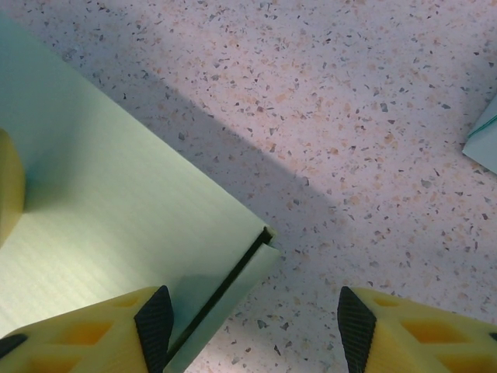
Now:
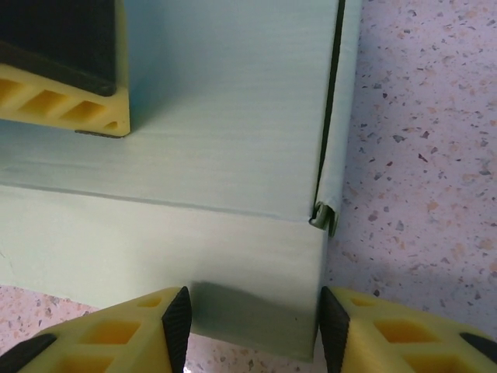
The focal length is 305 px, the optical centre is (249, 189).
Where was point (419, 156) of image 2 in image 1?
[275, 348]
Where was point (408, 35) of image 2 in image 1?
[296, 207]
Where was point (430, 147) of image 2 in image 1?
[286, 340]
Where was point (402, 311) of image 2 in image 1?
on the gripper
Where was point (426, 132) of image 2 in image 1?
[287, 323]
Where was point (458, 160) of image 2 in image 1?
[305, 359]
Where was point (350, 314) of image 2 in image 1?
on the gripper
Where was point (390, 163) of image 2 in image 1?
[248, 349]
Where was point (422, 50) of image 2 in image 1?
[304, 229]
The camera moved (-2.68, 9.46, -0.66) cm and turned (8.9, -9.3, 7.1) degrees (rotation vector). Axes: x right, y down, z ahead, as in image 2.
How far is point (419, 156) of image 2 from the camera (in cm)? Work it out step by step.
In image 1: (275, 348)
Lens distortion: small
With the camera's turn undone = (275, 348) rotated by (-8.9, 9.3, -7.1) degrees = (357, 413)
Parallax in y = 413 - 156 = 257 px
Pixels from centre = 413 - 189 = 224 px
Depth = (focal length * move down - pixels from centre * move ahead) / parallax = (305 * 9.46 - 224 * (-0.66)) / 257 = (2885.3 - (-147.84)) / 257 = 3033.14 / 257 = 11.8 cm
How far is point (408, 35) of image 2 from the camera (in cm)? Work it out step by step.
In image 1: (296, 207)
Lens distortion: small
With the camera's turn undone = (296, 207) rotated by (-8.9, 9.3, -7.1) degrees = (355, 247)
Parallax in y = 247 - 35 = 212 px
Pixels from centre = 247 - 189 = 58 px
Depth = (focal length * move down - pixels from centre * move ahead) / parallax = (305 * 9.46 - 58 * (-0.66)) / 212 = (2885.3 - (-38.28)) / 212 = 2923.58 / 212 = 13.8 cm
